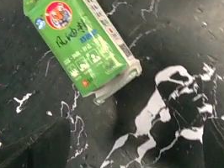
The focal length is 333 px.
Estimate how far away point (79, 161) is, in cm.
21.2
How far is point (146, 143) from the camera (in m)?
0.20
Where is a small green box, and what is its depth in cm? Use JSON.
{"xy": [79, 38], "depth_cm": 17.8}
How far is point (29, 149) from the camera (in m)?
0.10
